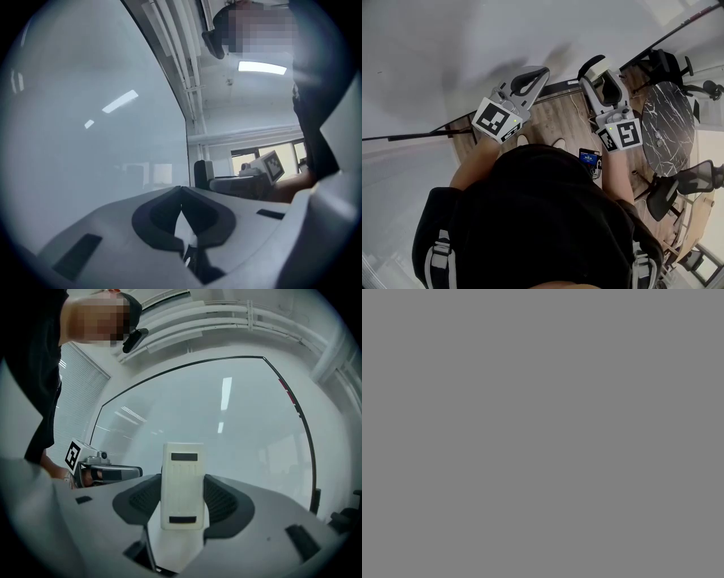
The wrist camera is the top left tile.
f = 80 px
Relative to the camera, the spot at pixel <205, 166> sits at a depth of 0.172 metres.
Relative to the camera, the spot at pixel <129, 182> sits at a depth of 0.121 metres.
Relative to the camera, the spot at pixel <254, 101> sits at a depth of 2.133 metres.
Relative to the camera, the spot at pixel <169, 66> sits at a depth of 1.306 metres.
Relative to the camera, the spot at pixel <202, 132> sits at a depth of 2.002 metres.
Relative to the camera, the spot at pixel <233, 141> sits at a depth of 2.063 metres.
